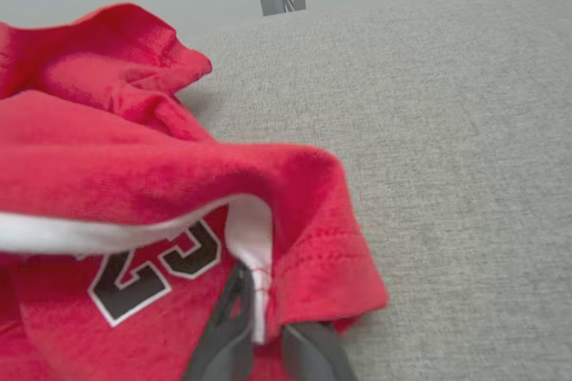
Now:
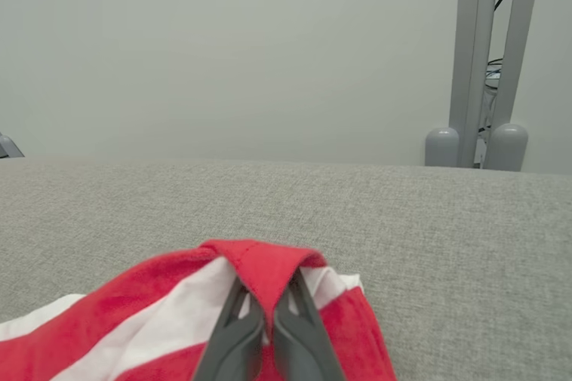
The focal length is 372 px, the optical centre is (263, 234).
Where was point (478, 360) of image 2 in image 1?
[238, 53]
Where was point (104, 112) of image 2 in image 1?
out of view
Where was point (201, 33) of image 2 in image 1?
out of view
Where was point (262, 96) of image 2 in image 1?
hidden
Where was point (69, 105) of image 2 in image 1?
out of view
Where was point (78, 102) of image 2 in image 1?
out of view
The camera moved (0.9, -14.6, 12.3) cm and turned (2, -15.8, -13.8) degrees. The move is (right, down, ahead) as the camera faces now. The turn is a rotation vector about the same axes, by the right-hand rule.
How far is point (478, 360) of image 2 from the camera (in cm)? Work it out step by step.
In image 1: (238, 53)
Lens distortion: small
With the camera's turn undone = (238, 53) rotated by (-2, 15.8, 13.8) degrees = (384, 74)
Shift in y = 74 - 360 = -286 px
Pixels from centre = 74 - 234 = -160 px
Depth = (focal length * move down - pixels from centre * move ahead) / shift = (372 * (-14.6) - (-160) * 12.3) / (-286) = (-5431.2 - (-1968)) / (-286) = -3463.2 / (-286) = 12.1 cm
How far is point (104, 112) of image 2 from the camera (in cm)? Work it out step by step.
In image 1: out of view, so can't triangulate
Estimated depth ~ 68.1 cm
